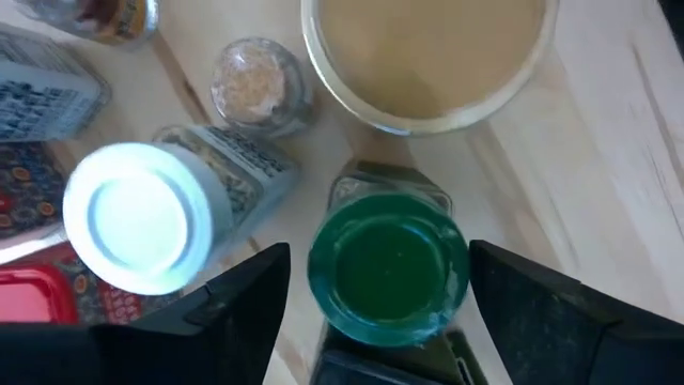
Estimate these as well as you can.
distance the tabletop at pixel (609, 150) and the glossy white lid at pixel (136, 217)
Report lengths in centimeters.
22.3 cm

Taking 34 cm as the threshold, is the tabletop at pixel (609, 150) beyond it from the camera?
no

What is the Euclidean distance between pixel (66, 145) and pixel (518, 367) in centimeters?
25.3 cm

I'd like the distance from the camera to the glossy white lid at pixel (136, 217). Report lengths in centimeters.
9.5 cm

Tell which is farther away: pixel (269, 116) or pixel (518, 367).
pixel (269, 116)

